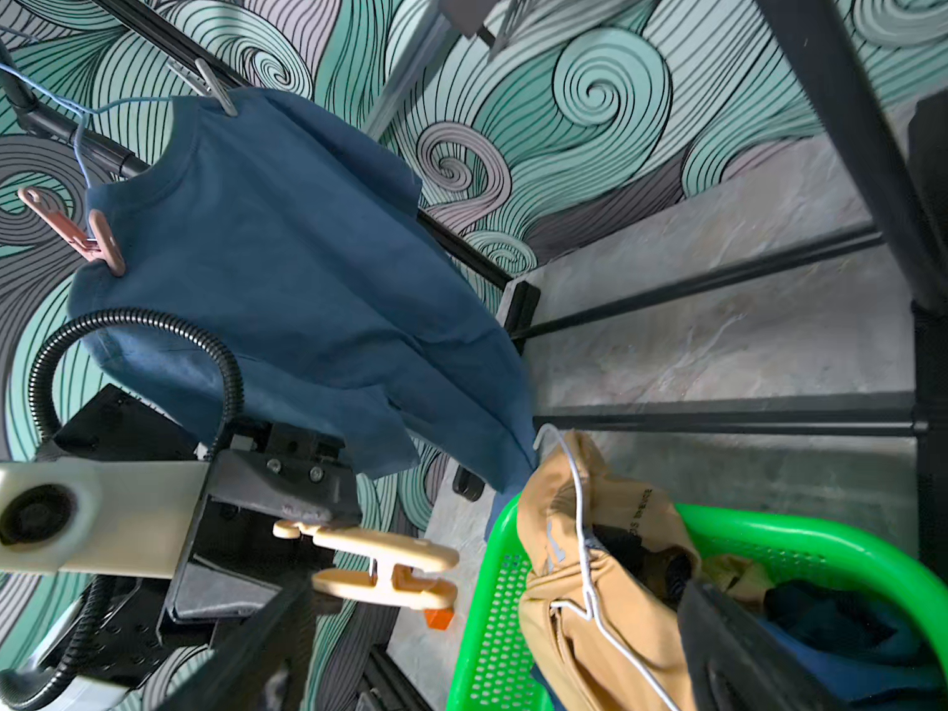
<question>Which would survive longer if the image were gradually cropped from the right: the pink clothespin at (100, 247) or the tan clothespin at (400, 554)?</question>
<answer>The pink clothespin</answer>
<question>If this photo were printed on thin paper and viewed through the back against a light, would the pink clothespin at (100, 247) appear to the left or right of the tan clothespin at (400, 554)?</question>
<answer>Right</answer>
